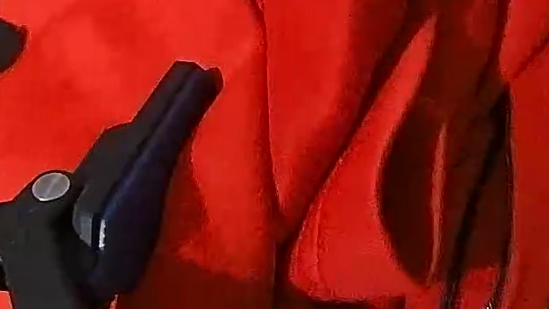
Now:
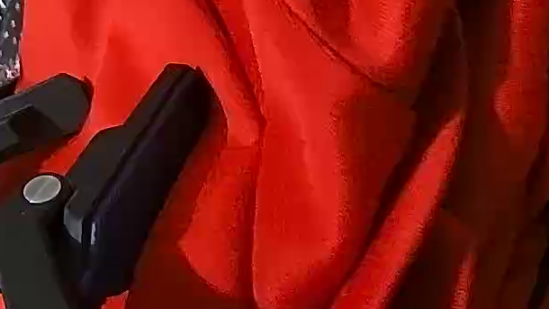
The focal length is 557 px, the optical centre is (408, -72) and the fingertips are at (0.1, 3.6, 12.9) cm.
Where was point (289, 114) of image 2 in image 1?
[296, 14]
